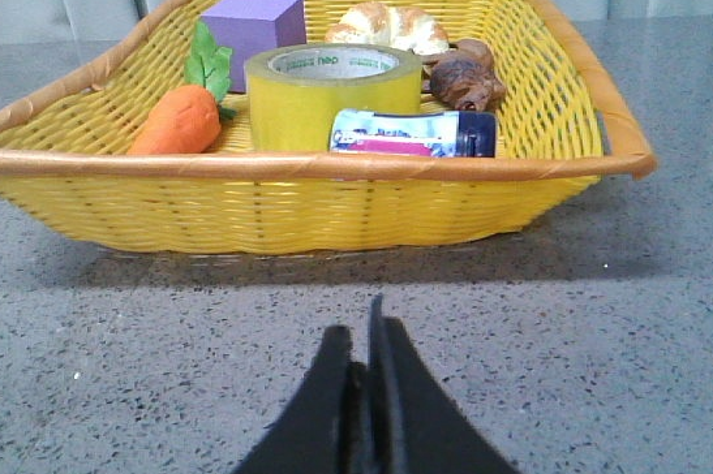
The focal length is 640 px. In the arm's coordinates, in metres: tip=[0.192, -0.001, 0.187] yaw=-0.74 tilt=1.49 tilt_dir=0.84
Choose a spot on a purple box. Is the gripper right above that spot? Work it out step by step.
Purple box: at (254, 27)
Where the gripper would land: below the picture
Error right in the picture ≈ -0.078 m
Error up in the picture ≈ 0.382 m
Picture right, in the arm's axes = (cos(yaw), sin(yaw)) = (cos(-0.74), sin(-0.74)) = (0.738, -0.674)
Picture up, in the arm's axes = (-sin(yaw), cos(yaw)) = (0.674, 0.738)
Move = error right × picture right + error up × picture up = -0.078 × (0.738, -0.674) + 0.382 × (0.674, 0.738) = (0.200, 0.334) m
Goal = tip + move = (0.192, -0.001) + (0.200, 0.334) = (0.392, 0.333) m
Length of the move = √(0.200² + 0.334²) = 0.389 m
Lined up (within 0.02 m)? 0.389 ≥ 0.02, so no
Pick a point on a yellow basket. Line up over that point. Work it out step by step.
Yellow basket: at (305, 206)
Where the gripper would land: below the picture
Error right in the picture ≈ -0.027 m
Error up in the picture ≈ 0.146 m
Picture right, in the arm's axes = (cos(yaw), sin(yaw)) = (cos(-0.74), sin(-0.74)) = (0.738, -0.674)
Picture up, in the arm's axes = (-sin(yaw), cos(yaw)) = (0.674, 0.738)
Move = error right × picture right + error up × picture up = -0.027 × (0.738, -0.674) + 0.146 × (0.674, 0.738) = (0.078, 0.126) m
Goal = tip + move = (0.192, -0.001) + (0.078, 0.126) = (0.270, 0.125) m
Length of the move = √(0.078² + 0.126²) = 0.148 m
Lined up already (within 0.02 m)? 0.148 ≥ 0.02, so no
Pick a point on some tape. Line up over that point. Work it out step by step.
Tape: at (333, 95)
Where the gripper would land: below the picture
Error right in the picture ≈ -0.018 m
Error up in the picture ≈ 0.253 m
Picture right, in the arm's axes = (cos(yaw), sin(yaw)) = (cos(-0.74), sin(-0.74)) = (0.738, -0.674)
Picture up, in the arm's axes = (-sin(yaw), cos(yaw)) = (0.674, 0.738)
Move = error right × picture right + error up × picture up = -0.018 × (0.738, -0.674) + 0.253 × (0.674, 0.738) = (0.157, 0.199) m
Goal = tip + move = (0.192, -0.001) + (0.157, 0.199) = (0.349, 0.198) m
Length of the move = √(0.157² + 0.199²) = 0.253 m
Lined up already (within 0.02 m)? 0.253 ≥ 0.02, so no
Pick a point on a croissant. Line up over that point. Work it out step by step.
Croissant: at (386, 25)
Where the gripper would land: below the picture
Error right in the picture ≈ 0.018 m
Error up in the picture ≈ 0.404 m
Picture right, in the arm's axes = (cos(yaw), sin(yaw)) = (cos(-0.74), sin(-0.74)) = (0.738, -0.674)
Picture up, in the arm's axes = (-sin(yaw), cos(yaw)) = (0.674, 0.738)
Move = error right × picture right + error up × picture up = 0.018 × (0.738, -0.674) + 0.404 × (0.674, 0.738) = (0.286, 0.286) m
Goal = tip + move = (0.192, -0.001) + (0.286, 0.286) = (0.478, 0.285) m
Length of the move = √(0.286² + 0.286²) = 0.404 m
Lined up already (within 0.02 m)? 0.404 ≥ 0.02, so no
